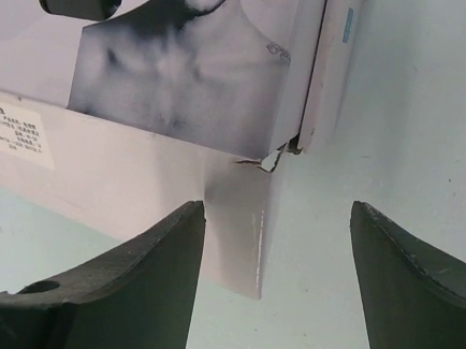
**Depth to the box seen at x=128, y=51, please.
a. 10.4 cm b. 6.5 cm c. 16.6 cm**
c. 16.6 cm

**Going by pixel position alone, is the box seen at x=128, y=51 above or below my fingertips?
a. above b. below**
a. above

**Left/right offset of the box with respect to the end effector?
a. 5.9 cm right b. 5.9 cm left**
b. 5.9 cm left

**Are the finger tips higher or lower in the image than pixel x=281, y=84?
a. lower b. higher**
a. lower

